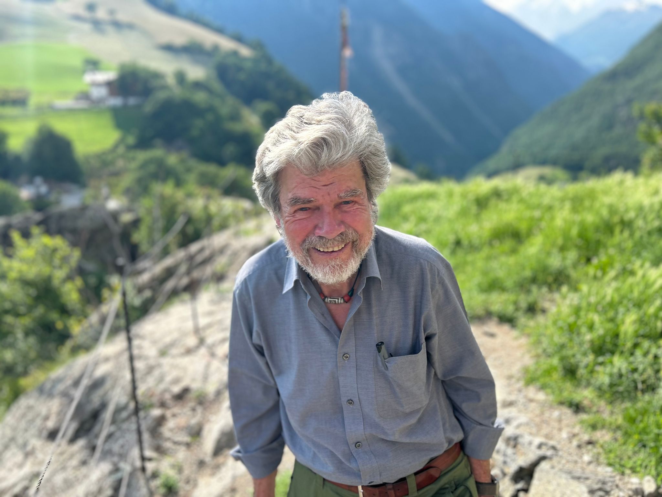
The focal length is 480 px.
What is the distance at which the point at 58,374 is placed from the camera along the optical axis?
7.14 meters

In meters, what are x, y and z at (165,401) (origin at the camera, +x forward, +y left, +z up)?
(4.61, 1.59, -1.47)

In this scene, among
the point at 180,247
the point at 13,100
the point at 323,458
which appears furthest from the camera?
the point at 13,100

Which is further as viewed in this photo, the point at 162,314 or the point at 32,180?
the point at 32,180

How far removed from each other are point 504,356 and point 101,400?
417 cm

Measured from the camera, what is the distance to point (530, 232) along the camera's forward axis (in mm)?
5070

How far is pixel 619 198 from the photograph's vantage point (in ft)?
15.5

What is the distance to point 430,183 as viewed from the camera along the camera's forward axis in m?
8.80

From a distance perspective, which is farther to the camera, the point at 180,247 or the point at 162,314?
the point at 180,247

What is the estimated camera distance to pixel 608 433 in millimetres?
2604

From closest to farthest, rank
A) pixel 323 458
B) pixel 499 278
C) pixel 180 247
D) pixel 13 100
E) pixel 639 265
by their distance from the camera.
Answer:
pixel 323 458 < pixel 639 265 < pixel 499 278 < pixel 180 247 < pixel 13 100

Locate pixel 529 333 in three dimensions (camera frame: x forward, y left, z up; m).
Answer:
(3.73, -1.54, -0.66)

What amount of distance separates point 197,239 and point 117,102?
63.0 metres

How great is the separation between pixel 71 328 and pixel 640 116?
4108 centimetres

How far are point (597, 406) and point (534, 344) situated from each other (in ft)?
2.44

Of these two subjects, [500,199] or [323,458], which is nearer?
[323,458]

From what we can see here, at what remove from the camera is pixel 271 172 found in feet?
5.06

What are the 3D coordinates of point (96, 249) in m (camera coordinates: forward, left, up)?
(29.08, 14.22, -0.07)

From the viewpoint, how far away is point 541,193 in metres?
6.20

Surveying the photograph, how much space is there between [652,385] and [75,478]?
4.54 meters

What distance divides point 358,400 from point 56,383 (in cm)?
657

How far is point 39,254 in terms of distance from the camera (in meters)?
14.7

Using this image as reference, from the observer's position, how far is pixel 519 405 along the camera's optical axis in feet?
9.87
